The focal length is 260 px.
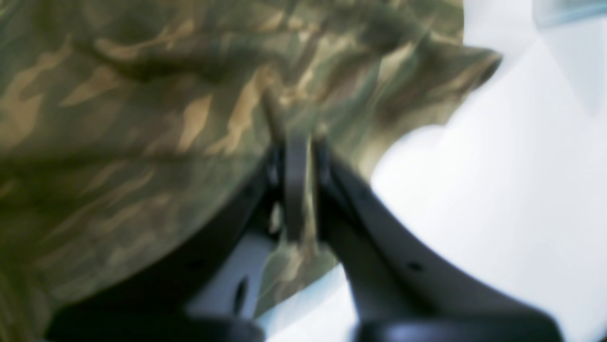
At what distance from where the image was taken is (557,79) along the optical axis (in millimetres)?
298

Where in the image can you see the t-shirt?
(142, 118)

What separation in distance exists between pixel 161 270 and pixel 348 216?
1.87 inches

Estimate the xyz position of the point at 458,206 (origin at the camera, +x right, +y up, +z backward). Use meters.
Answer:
(0.163, -0.037, -0.273)

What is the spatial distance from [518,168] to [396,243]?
0.330 m

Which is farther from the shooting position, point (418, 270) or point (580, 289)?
point (580, 289)

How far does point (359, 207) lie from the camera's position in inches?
2.88

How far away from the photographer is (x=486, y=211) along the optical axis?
28.9cm

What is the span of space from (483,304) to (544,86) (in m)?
0.365

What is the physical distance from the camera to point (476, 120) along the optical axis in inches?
10.52

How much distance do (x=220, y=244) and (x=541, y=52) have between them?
39.0 cm

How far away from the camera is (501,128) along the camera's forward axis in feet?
0.918

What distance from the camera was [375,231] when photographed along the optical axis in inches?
2.56

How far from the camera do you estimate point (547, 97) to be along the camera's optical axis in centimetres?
29.6

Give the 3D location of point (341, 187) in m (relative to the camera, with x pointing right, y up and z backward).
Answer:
(0.012, -0.005, -0.083)

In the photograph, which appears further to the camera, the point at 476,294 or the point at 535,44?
the point at 535,44

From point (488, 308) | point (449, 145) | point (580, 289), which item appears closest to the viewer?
point (488, 308)

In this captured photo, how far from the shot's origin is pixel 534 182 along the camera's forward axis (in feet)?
1.026
